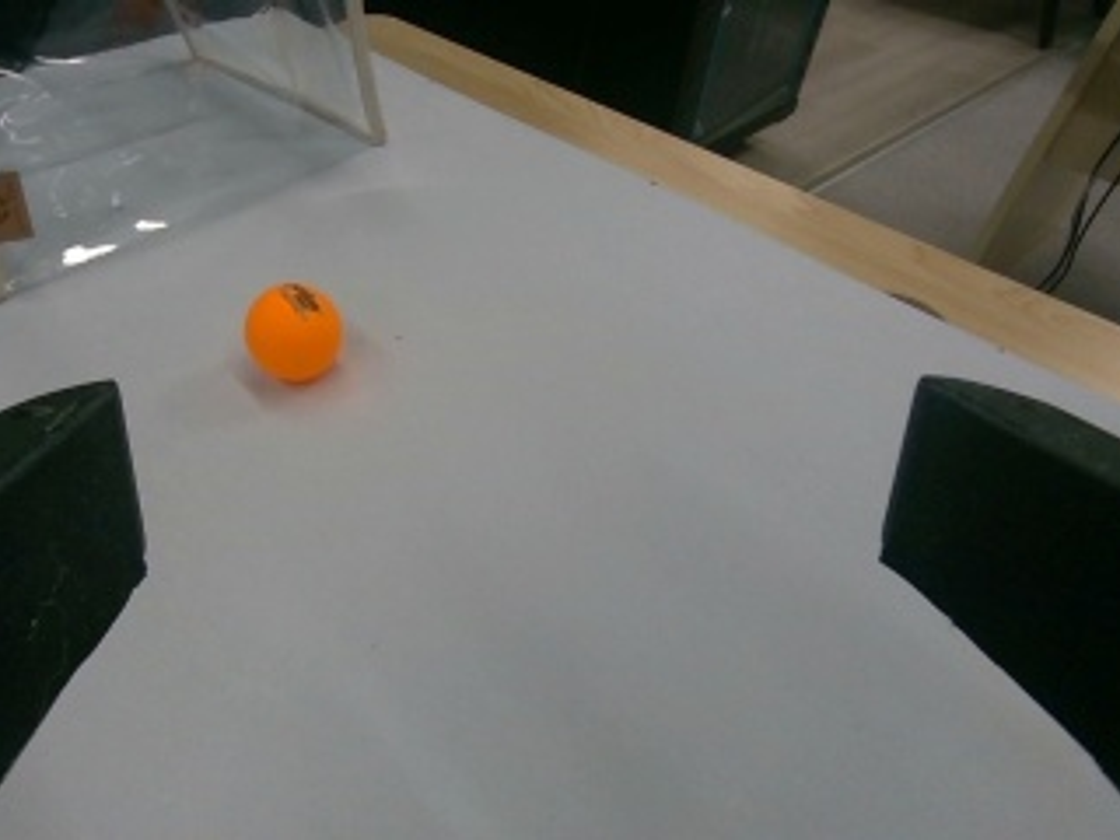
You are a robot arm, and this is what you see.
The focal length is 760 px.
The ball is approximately 4.0 cm in width.
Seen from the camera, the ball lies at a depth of 29.9 cm.
